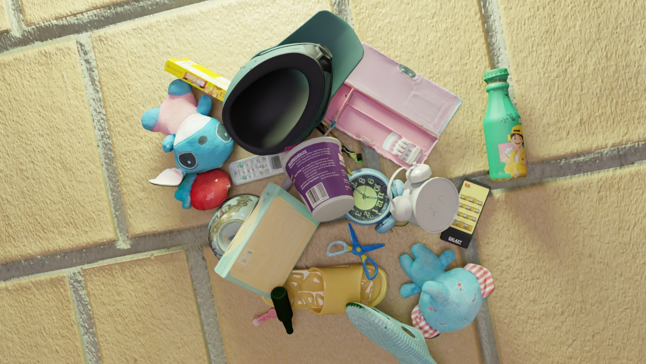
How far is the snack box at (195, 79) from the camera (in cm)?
94.0
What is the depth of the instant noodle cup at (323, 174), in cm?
86.7
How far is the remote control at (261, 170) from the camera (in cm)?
96.3
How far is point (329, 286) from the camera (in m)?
0.89
